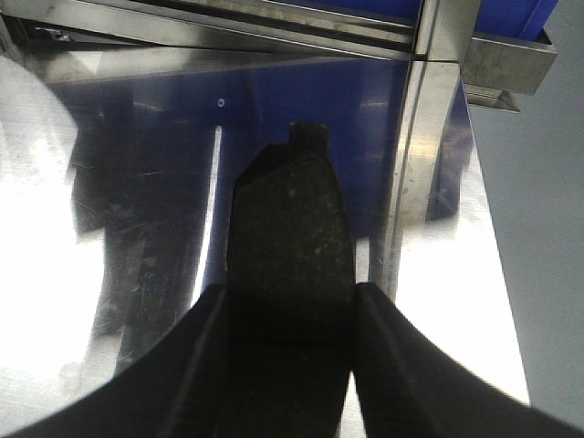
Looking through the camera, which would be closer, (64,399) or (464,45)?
(64,399)

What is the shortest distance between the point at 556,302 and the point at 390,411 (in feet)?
4.301

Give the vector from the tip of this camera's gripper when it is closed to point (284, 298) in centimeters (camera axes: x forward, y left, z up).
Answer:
(-0.1, 0.2, 0.5)

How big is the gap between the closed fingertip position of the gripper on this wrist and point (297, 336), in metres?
0.006

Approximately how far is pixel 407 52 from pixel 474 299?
37.5cm

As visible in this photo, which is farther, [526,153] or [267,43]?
[526,153]

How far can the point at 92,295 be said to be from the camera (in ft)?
1.133

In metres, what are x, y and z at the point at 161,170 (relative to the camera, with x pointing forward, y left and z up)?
(0.445, 0.128, 0.034)

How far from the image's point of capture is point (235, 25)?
61.2 cm

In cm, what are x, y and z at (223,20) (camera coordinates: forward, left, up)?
(61.5, 9.2, 25.0)

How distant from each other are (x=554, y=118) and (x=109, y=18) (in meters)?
1.475

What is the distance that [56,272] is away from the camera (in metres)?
0.361

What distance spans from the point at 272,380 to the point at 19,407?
24.9 cm

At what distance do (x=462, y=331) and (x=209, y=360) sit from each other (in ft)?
0.898

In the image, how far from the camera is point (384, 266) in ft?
1.176

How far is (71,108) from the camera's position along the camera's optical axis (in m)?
0.519

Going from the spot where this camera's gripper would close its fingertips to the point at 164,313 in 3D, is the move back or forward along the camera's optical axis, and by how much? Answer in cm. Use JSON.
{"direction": "forward", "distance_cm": 21.3}

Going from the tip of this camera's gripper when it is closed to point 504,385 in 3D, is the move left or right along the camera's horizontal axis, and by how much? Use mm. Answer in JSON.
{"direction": "right", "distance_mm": 136}

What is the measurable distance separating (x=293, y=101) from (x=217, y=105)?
88mm

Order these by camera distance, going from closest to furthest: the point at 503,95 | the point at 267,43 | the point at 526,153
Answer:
the point at 267,43 → the point at 503,95 → the point at 526,153

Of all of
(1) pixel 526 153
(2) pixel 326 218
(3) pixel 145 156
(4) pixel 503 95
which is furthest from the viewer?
(1) pixel 526 153

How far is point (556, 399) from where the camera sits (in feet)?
3.525

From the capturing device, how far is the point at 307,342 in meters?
0.121

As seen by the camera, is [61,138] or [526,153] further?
[526,153]

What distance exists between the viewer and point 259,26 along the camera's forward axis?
62.0 cm

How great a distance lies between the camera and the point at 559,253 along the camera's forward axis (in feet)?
4.160

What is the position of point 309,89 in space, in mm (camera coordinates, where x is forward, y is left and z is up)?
(545, -23, 139)
